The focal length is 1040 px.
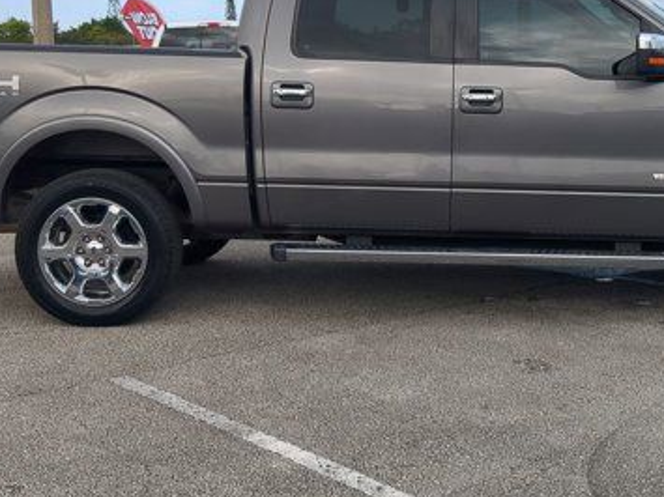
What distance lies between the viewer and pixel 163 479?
12.0 ft

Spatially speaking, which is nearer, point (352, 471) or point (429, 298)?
point (352, 471)

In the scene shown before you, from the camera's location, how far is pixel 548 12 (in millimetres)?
5332

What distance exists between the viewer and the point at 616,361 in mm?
4866

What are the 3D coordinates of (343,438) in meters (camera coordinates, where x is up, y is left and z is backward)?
(-0.71, -0.05, -3.98)

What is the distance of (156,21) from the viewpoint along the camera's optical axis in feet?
79.9

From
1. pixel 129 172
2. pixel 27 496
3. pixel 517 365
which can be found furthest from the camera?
pixel 129 172

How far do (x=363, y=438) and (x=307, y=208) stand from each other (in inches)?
70.5

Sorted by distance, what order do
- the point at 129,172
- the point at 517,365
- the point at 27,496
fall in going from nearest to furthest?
the point at 27,496
the point at 517,365
the point at 129,172

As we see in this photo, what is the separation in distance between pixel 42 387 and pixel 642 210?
3.02 metres

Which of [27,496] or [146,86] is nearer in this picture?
[27,496]

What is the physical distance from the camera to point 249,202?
552cm

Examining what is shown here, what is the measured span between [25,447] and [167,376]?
0.92m

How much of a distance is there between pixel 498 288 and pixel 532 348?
4.44 ft

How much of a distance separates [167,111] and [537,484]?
2886 millimetres

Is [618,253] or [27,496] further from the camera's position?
[618,253]

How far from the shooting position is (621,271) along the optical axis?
22.7 feet

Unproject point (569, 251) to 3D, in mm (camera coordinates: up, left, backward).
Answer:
(-17, -1239, -5352)

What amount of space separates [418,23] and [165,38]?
799cm

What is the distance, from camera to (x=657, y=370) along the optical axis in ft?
15.5

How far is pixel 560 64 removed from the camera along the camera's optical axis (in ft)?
17.3

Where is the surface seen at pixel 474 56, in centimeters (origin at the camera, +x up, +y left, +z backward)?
(100, -74, -531)

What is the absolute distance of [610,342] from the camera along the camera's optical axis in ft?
17.0
